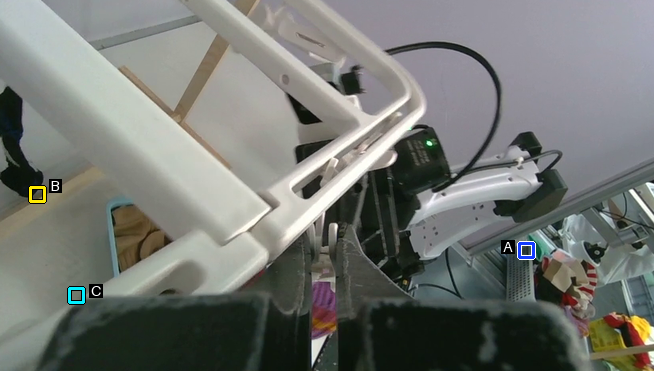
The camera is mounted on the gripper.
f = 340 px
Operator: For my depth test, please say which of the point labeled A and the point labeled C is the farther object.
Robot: point labeled A
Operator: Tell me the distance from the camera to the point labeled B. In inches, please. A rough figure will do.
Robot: 20
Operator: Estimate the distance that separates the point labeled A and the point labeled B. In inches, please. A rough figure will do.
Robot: 46
